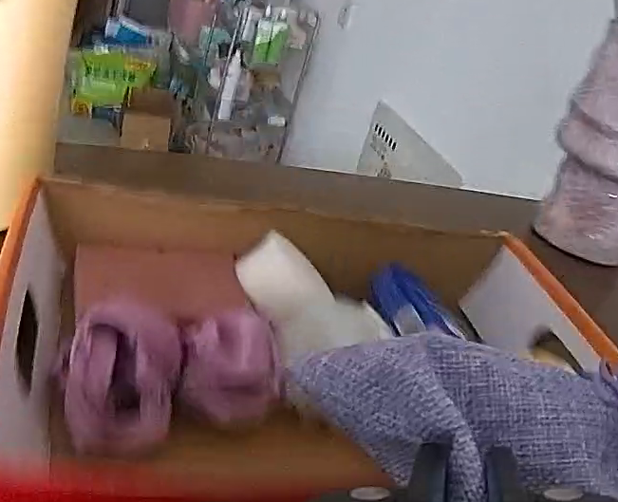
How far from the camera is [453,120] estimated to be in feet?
4.586

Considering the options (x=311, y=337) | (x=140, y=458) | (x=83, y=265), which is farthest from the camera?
(x=83, y=265)

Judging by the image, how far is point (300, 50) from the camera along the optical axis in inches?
82.71

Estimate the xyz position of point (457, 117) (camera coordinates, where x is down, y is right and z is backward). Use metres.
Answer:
(-0.271, 0.291, -1.389)

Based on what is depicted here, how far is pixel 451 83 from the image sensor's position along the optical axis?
1.421m

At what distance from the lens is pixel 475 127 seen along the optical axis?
1.322 meters

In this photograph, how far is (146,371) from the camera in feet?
1.050

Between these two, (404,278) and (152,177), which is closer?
(404,278)

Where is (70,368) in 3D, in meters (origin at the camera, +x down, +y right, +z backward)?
(0.052, -0.113, -0.316)

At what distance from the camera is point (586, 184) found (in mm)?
669

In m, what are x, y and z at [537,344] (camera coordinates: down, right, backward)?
(0.062, 0.149, -0.444)

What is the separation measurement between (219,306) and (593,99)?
0.448 meters

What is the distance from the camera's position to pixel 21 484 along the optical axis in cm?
21.5

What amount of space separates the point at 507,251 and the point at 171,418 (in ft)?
0.891

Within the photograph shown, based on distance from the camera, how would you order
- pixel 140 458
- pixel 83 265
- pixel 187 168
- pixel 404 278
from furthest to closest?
pixel 187 168, pixel 404 278, pixel 83 265, pixel 140 458

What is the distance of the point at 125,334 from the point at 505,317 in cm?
27.0

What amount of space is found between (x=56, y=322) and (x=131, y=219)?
0.079 meters

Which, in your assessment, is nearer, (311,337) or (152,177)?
(311,337)

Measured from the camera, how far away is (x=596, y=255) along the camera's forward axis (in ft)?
2.239

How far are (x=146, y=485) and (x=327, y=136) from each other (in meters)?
1.793

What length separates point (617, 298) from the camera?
622 millimetres

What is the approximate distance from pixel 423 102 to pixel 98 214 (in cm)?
119.3
